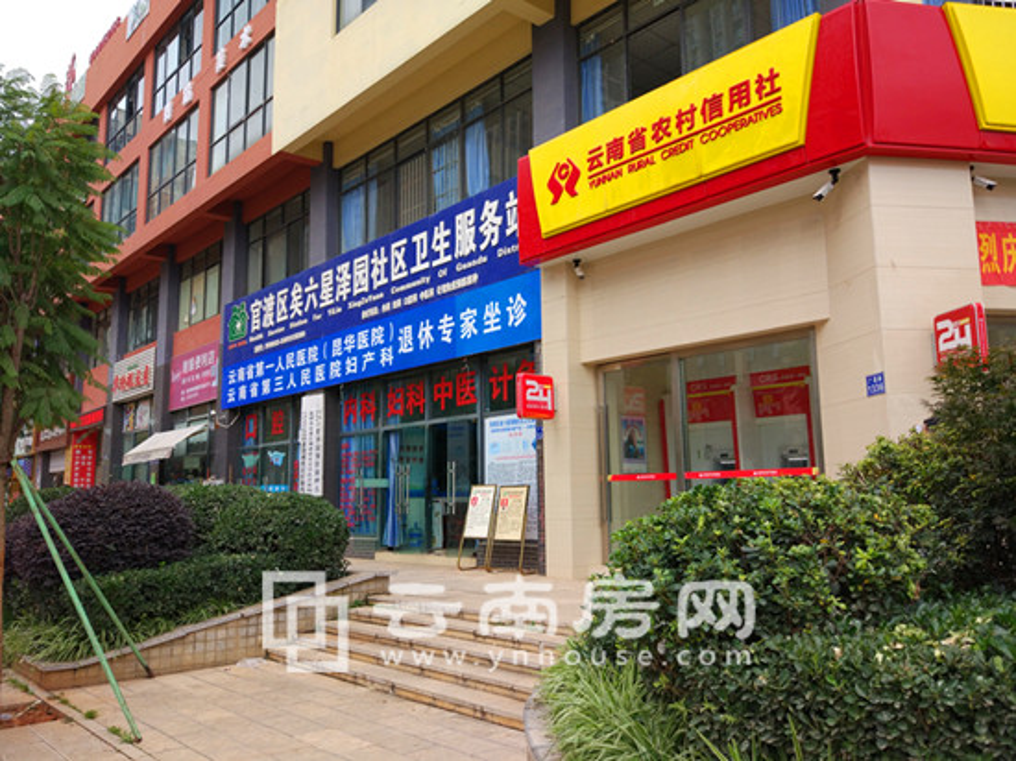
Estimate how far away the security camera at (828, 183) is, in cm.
847.4
